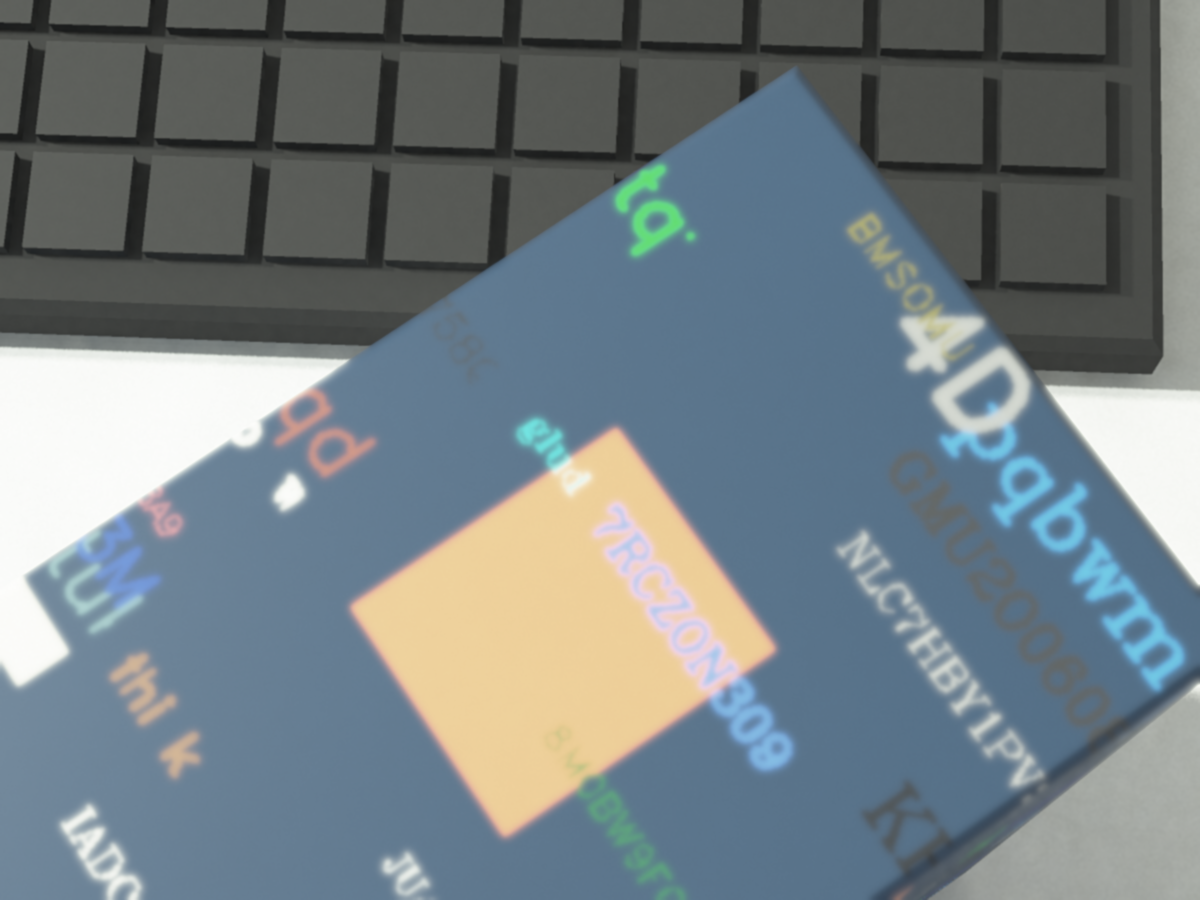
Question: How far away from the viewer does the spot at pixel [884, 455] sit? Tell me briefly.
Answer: It's about 17.7 cm away.

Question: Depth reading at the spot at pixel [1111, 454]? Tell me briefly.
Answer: I'd estimate 37.5 cm.

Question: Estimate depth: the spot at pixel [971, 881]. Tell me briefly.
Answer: It's roughly 35.9 cm from the lens.

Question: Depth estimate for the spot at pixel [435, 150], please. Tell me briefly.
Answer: Looks like 37.7 cm.

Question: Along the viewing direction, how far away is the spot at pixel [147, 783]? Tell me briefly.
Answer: Its depth is about 17.3 cm.

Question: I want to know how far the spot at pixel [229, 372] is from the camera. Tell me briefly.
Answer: About 38.5 cm.

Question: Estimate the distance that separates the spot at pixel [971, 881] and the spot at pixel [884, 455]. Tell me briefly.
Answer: Looks like 19.7 cm.

